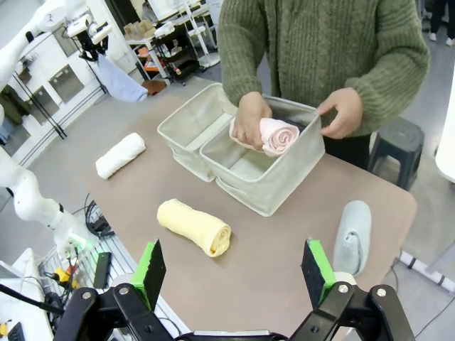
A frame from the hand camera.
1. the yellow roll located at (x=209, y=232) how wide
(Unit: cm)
Best guess: 7.5 cm.
